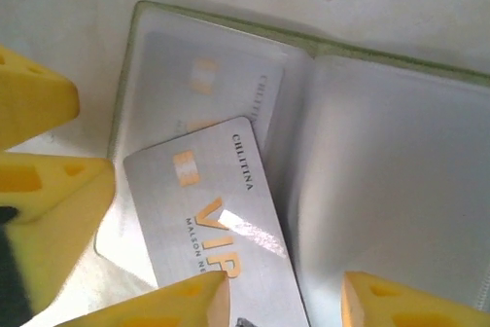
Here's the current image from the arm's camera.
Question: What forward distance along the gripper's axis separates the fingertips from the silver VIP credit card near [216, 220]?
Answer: about 3.6cm

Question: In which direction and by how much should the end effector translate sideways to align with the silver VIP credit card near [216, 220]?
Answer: 2.3cm left

